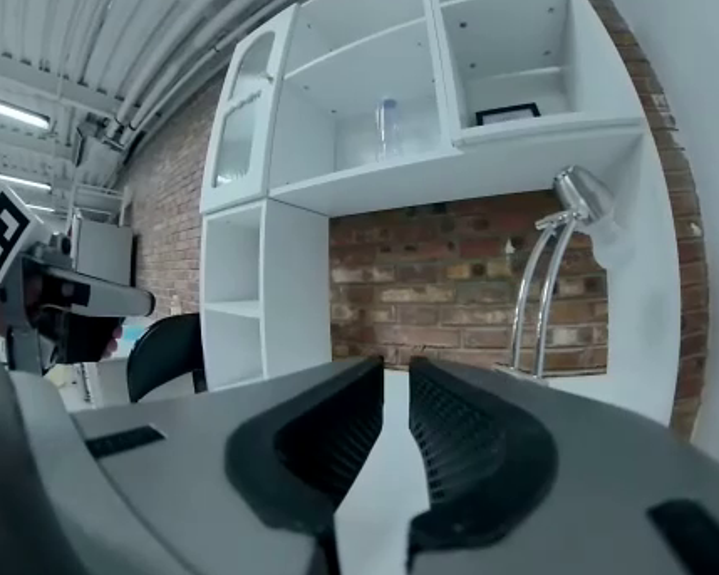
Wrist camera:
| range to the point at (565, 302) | 19.1 inches |
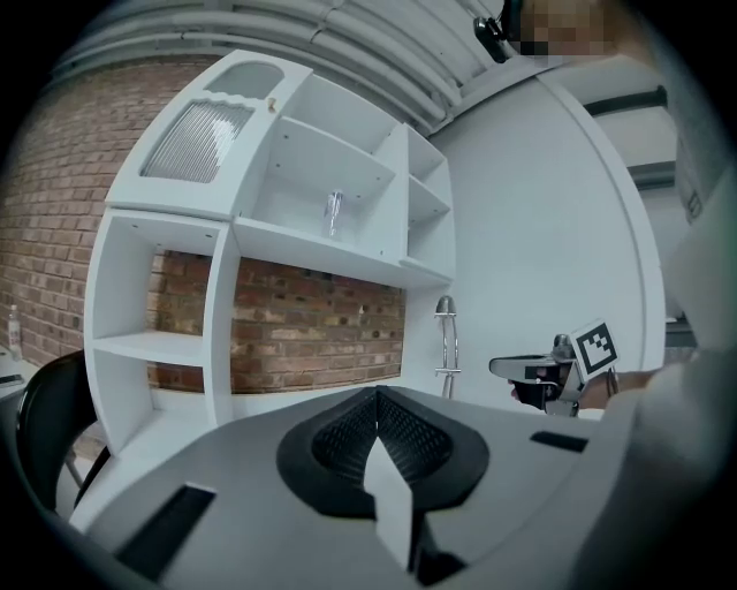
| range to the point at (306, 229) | 22.3 inches |
